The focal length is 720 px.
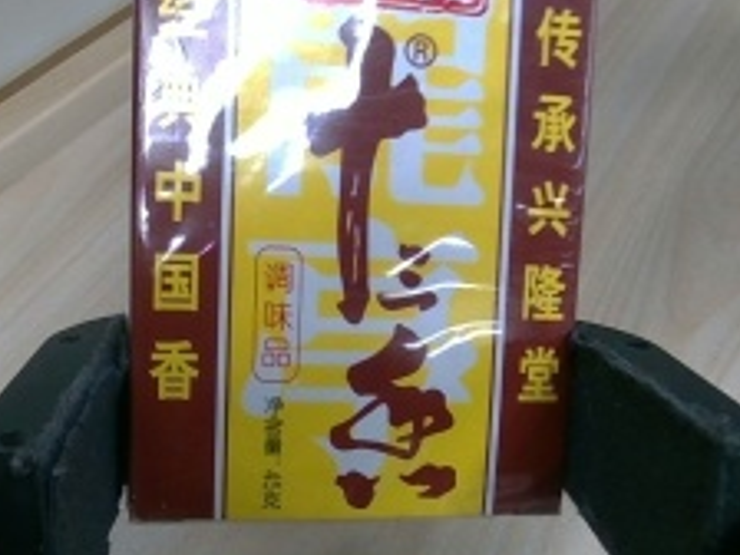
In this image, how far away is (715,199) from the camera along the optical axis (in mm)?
225

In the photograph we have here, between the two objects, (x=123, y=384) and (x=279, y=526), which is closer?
(x=123, y=384)

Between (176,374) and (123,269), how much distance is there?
110 mm

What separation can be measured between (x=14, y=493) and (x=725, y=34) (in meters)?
0.287

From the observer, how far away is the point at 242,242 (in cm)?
8.6

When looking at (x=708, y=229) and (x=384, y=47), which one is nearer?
(x=384, y=47)

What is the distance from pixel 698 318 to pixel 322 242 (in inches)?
5.64

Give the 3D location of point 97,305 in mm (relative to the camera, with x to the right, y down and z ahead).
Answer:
(-69, 7, 175)

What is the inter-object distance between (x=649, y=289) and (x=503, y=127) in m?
0.126

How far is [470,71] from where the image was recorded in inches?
3.62

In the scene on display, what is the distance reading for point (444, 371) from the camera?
89 millimetres

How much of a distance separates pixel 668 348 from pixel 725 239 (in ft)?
0.148

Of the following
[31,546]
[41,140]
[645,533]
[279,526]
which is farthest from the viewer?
[41,140]

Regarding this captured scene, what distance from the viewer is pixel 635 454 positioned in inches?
3.16

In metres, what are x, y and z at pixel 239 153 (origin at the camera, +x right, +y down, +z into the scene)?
(-0.016, -0.015, 0.087)

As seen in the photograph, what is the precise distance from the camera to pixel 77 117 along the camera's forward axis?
213mm

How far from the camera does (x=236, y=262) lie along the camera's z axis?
0.086 m

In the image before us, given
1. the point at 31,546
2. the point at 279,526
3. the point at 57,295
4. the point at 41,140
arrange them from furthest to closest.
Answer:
1. the point at 41,140
2. the point at 57,295
3. the point at 279,526
4. the point at 31,546

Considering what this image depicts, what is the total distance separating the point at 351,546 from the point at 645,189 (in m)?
0.139

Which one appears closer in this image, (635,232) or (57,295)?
(57,295)

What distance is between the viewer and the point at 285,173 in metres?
0.088

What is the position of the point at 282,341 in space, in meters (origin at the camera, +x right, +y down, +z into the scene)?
(-0.011, 0.008, 0.085)

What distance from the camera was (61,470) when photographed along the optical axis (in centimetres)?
6.0
